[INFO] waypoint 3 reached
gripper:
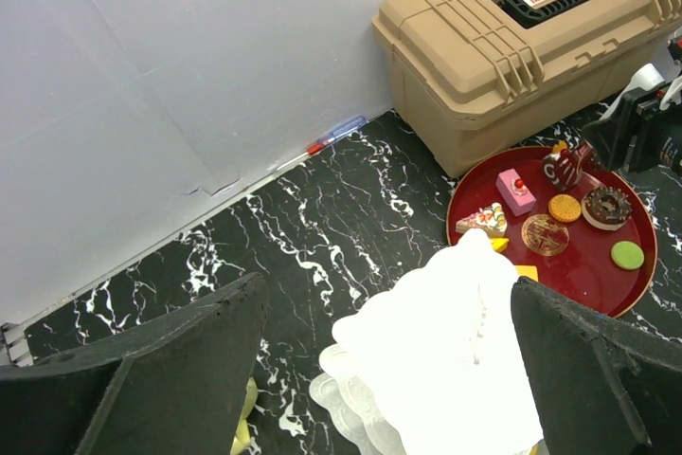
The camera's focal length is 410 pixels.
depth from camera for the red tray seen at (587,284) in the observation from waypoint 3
approximately 58.2 centimeters
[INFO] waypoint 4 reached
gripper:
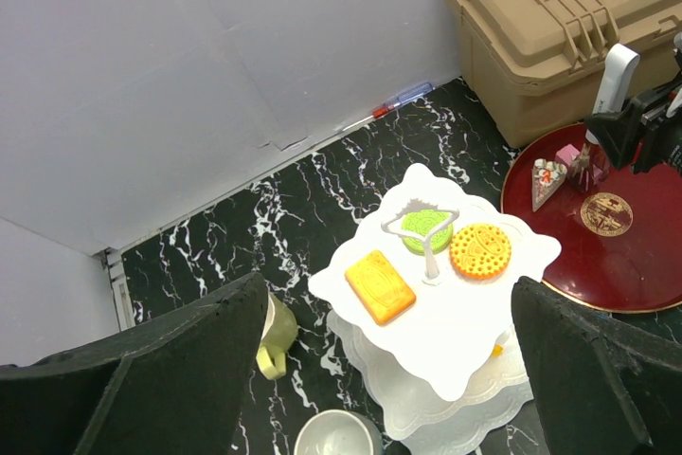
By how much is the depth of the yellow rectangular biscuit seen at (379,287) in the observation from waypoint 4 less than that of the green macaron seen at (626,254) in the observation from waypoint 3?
27.2 centimeters
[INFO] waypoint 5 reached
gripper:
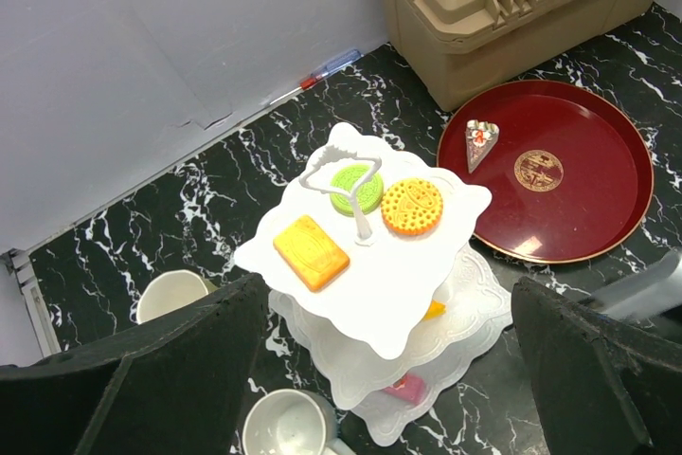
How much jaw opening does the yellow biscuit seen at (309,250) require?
approximately 3.8 centimeters
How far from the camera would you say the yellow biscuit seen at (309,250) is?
approximately 30.7 centimeters
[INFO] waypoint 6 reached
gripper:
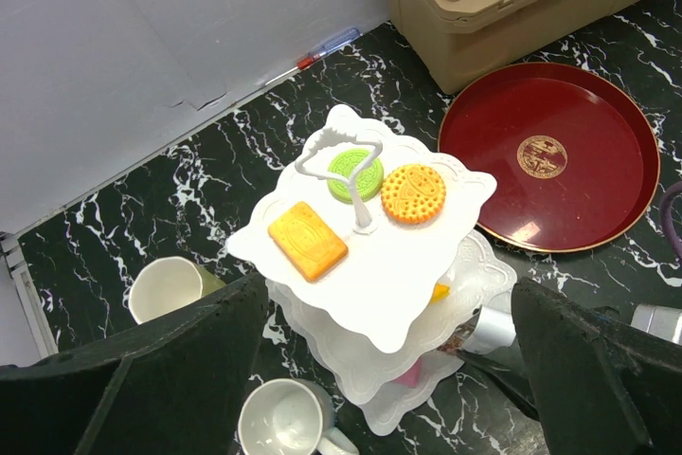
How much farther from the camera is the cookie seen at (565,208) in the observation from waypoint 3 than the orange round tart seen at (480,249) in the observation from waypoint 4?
30.8 centimeters
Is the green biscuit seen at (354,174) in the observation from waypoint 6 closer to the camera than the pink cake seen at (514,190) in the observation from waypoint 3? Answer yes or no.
yes
